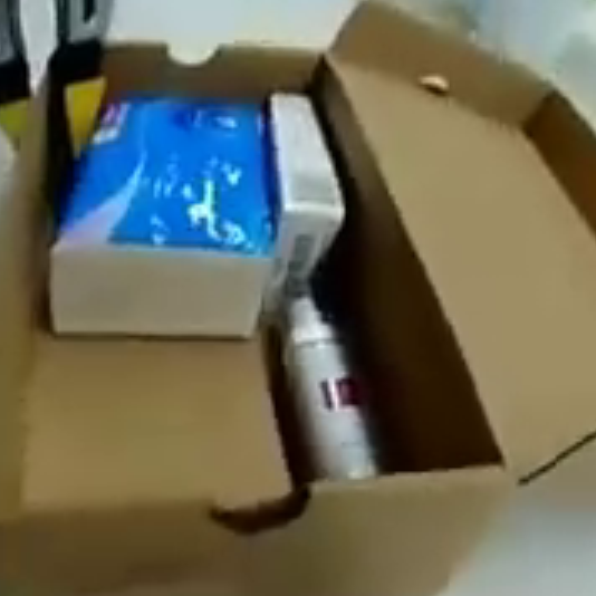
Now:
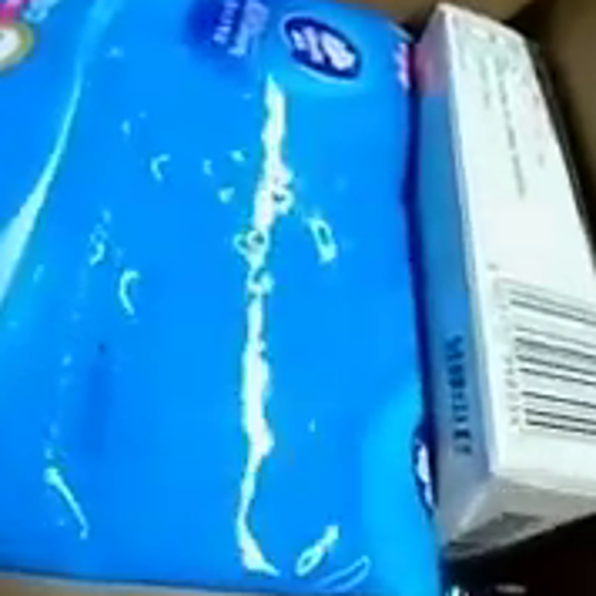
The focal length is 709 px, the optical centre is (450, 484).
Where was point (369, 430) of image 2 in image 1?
[249, 212]
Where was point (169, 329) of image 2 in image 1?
[185, 194]
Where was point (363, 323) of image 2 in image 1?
[246, 191]
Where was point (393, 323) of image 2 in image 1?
[257, 191]
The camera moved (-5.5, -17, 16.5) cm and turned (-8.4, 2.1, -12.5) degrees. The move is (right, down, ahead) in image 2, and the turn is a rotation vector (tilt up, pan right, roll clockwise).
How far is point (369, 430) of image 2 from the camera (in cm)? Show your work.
Same point in image 1: (249, 212)
Lens distortion: too large to triangulate
Depth ≈ 9.8 cm
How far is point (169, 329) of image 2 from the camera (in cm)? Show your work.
Same point in image 1: (185, 194)
Lens distortion: too large to triangulate
Depth ≈ 8.6 cm
